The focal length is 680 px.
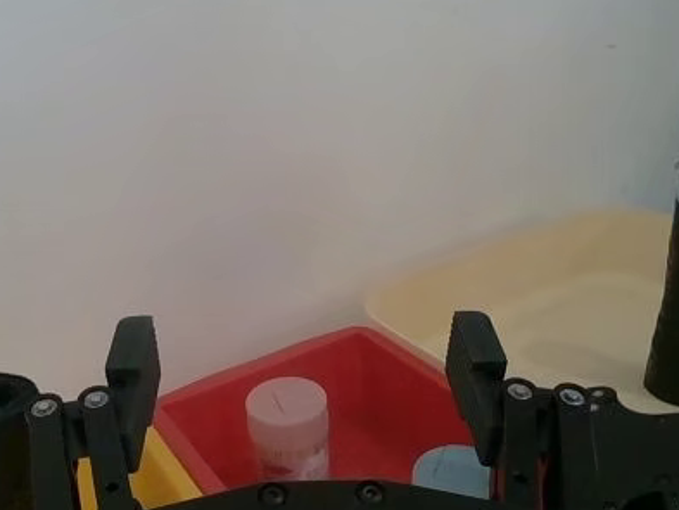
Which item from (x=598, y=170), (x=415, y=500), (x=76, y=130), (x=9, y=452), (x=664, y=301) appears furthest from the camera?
(x=598, y=170)

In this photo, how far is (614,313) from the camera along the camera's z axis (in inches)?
28.04

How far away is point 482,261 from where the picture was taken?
669mm

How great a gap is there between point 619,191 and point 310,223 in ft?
1.498

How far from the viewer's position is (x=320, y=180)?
58.0 centimetres

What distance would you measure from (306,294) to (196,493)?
0.856 ft

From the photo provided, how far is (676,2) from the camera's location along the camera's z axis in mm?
794

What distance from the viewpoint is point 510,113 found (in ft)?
2.290

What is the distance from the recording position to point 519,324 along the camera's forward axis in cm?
70.6

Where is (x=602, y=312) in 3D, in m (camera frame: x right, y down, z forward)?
(0.268, 0.059, 0.717)

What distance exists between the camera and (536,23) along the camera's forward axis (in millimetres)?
677

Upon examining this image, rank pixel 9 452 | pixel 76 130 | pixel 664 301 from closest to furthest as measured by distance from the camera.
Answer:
pixel 9 452 < pixel 76 130 < pixel 664 301

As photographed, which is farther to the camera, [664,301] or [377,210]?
[377,210]

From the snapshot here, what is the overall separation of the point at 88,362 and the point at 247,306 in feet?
0.459

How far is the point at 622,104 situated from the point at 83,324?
64.0cm

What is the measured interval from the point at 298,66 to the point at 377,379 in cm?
25.1

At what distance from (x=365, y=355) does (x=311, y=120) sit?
194 mm

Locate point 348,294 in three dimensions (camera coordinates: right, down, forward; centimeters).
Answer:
(0.7, 3.7, 63.7)

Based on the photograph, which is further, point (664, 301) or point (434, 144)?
point (434, 144)

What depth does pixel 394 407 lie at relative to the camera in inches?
20.47

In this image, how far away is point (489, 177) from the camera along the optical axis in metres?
0.710

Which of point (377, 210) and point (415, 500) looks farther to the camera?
point (377, 210)

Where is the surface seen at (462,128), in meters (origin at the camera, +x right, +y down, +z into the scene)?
(0.116, -0.120, 0.666)
